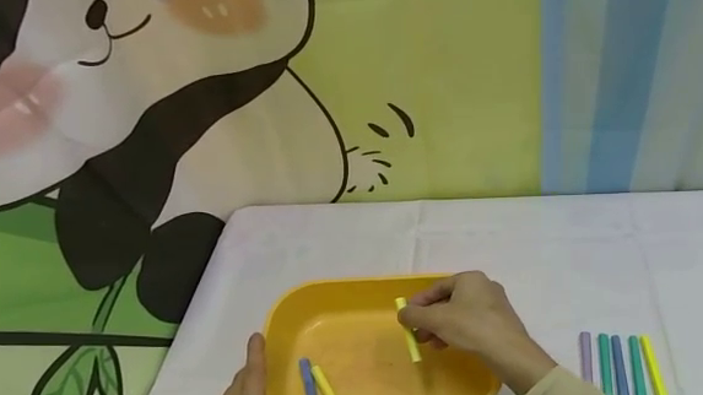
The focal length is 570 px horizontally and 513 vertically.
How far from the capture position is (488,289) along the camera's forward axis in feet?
1.592

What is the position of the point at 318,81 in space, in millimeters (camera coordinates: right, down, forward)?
(-34, -143, 650)

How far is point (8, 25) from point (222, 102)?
22.4 cm

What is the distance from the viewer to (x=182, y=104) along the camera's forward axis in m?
0.696

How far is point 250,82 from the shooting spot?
678 millimetres

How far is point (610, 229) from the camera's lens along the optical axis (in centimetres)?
69.2

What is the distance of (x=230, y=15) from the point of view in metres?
0.611

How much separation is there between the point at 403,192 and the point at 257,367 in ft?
1.063

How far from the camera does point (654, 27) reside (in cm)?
51.2

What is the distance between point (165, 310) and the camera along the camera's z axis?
713mm

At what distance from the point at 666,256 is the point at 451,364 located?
0.296 meters

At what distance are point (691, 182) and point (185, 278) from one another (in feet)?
2.162

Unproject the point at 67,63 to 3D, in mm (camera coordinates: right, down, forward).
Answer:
(-253, -136, 576)

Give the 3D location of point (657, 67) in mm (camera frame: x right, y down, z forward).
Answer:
(316, -151, 549)

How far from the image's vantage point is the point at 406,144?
0.713 m

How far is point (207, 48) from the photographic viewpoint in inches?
25.33
